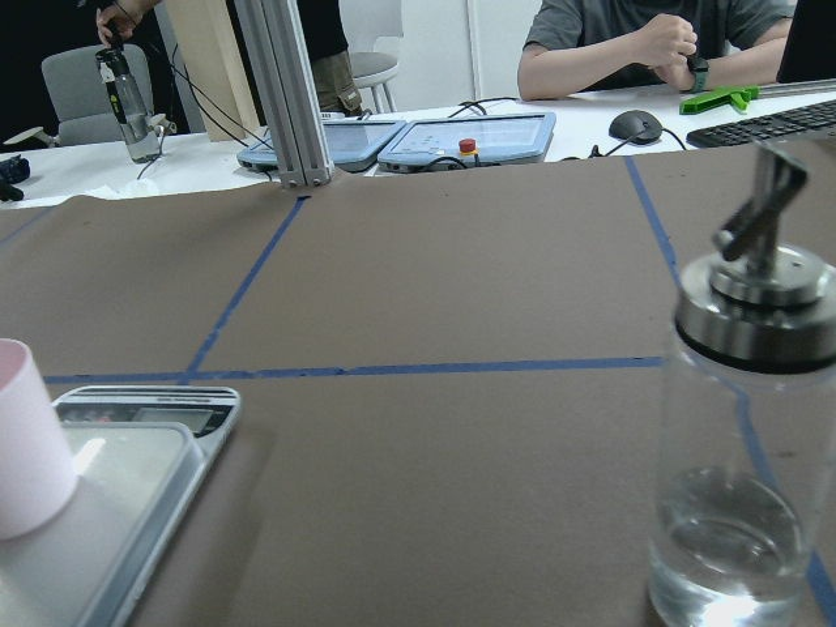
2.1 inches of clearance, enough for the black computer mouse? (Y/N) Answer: N
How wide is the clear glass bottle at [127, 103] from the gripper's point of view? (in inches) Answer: 2.5
